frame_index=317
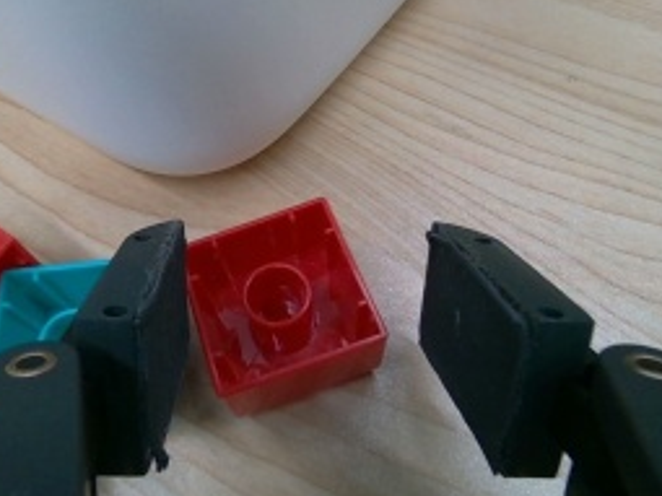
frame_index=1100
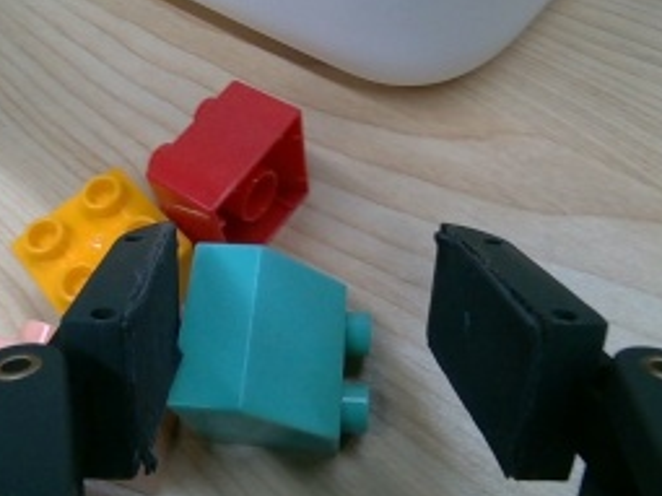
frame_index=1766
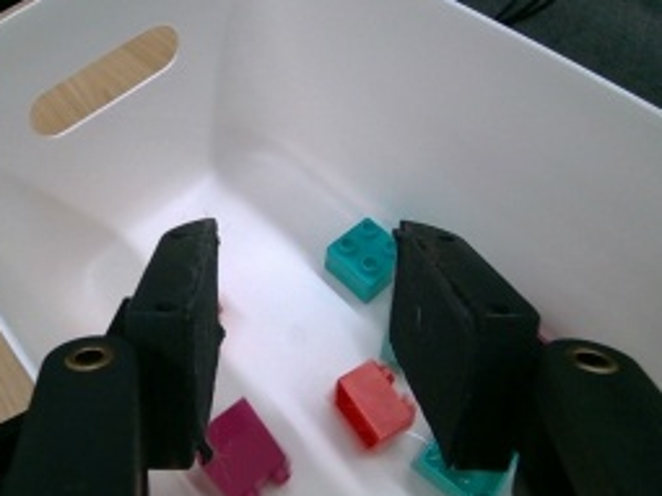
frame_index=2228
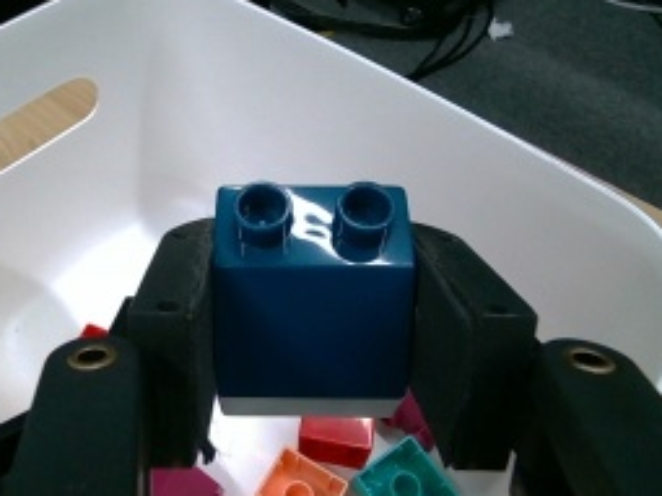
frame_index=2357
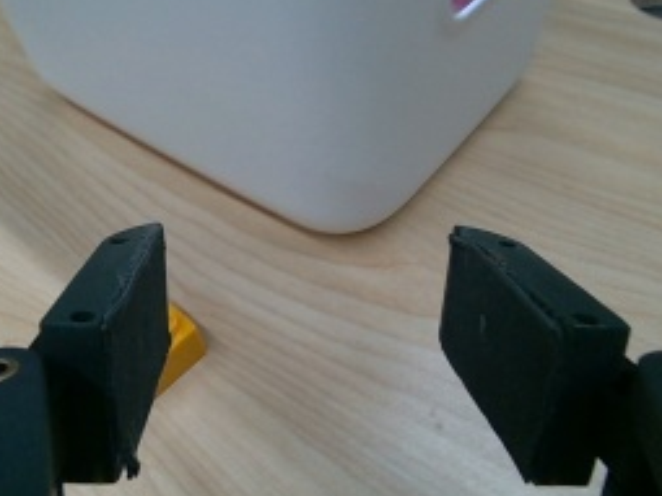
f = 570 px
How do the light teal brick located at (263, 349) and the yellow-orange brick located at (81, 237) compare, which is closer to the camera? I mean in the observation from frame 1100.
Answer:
the light teal brick
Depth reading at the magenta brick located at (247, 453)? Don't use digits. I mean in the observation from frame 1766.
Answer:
ten inches
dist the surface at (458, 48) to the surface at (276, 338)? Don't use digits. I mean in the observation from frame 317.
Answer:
four inches
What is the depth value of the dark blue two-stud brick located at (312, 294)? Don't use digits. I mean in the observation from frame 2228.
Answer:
four inches
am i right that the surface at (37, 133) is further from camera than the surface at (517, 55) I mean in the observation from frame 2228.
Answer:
no
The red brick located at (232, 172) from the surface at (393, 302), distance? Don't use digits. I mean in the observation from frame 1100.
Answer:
two inches
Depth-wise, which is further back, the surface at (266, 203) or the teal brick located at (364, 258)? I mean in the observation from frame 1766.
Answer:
the surface at (266, 203)
